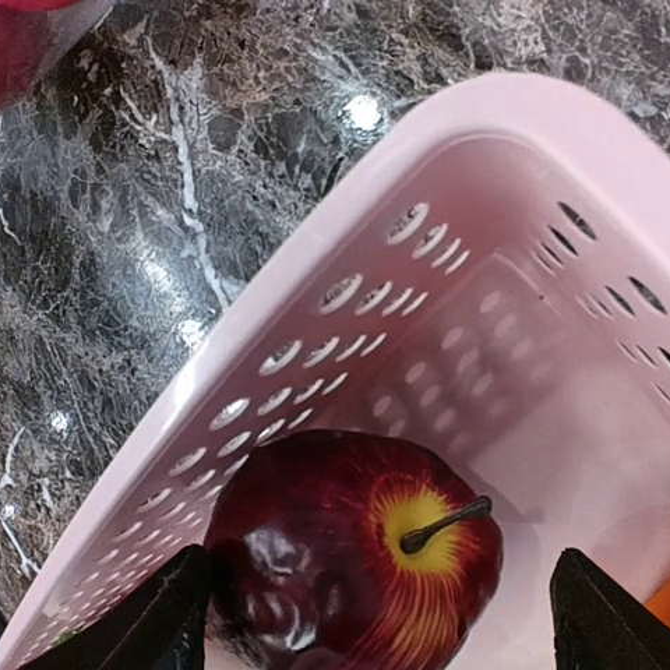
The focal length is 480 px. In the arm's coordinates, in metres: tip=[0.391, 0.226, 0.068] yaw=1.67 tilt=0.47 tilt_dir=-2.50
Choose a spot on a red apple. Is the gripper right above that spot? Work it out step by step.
Red apple: at (355, 550)
Spot straight below the gripper: (382, 578)
Gap right in the picture ~ -0.003 m
Gap up in the picture ~ 0.011 m
Picture right, in the arm's axes = (cos(yaw), sin(yaw)) = (cos(1.67), sin(1.67)) = (-0.099, 0.995)
Picture up, in the arm's axes = (-sin(yaw), cos(yaw)) = (-0.995, -0.099)
Move = gap right * picture right + gap up * picture up = -0.003 * (-0.099, 0.995) + 0.011 * (-0.995, -0.099) = (-0.011, -0.004) m
Goal = tip + move = (0.391, 0.226) + (-0.011, -0.004) = (0.380, 0.222) m
Length of the move = sqrt((-0.011)**2 + (-0.004)**2) = 0.012 m
Lined up (within 0.02 m)? 0.012 < 0.02, so yes
